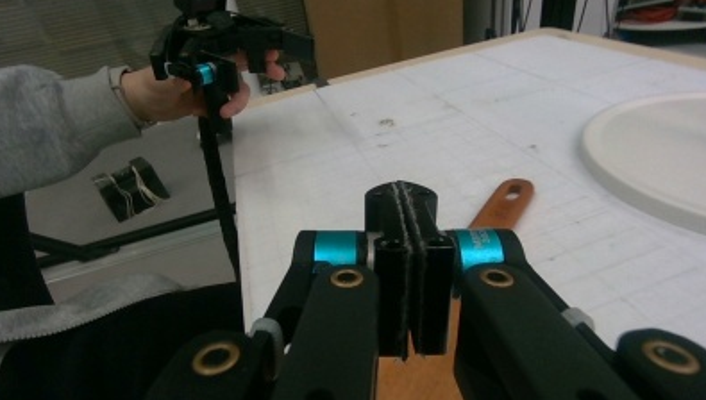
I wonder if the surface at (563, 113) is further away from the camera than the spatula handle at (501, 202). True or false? True.
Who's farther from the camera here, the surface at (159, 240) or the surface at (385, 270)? The surface at (159, 240).
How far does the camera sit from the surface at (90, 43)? 87.1in.
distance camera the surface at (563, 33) 25.8in.
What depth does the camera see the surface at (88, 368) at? 11.5in.
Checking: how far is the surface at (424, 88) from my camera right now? 19.8in.
